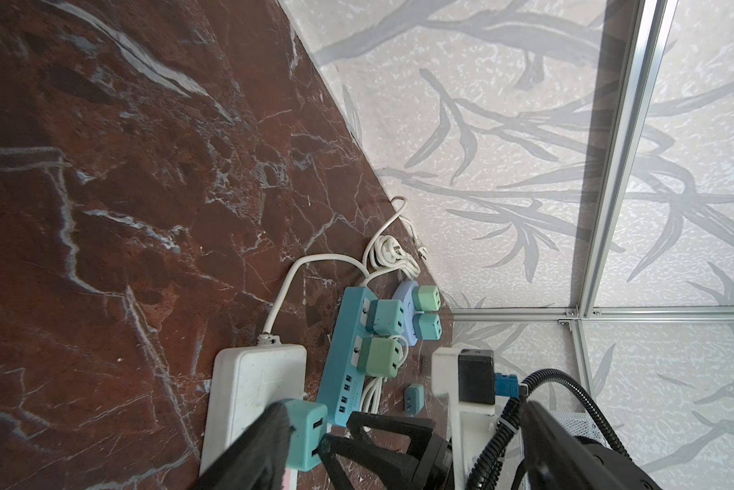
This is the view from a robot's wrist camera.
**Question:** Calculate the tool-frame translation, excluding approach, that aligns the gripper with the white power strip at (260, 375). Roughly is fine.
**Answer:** left: 12 centimeters, then down: 11 centimeters

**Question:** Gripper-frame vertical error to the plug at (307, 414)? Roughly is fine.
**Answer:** down: 12 centimeters

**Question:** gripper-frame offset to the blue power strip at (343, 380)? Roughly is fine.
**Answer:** left: 7 centimeters, then down: 20 centimeters, then forward: 19 centimeters

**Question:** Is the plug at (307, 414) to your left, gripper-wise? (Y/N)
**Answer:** Y

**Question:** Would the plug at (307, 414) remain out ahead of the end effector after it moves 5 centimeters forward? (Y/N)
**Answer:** Y

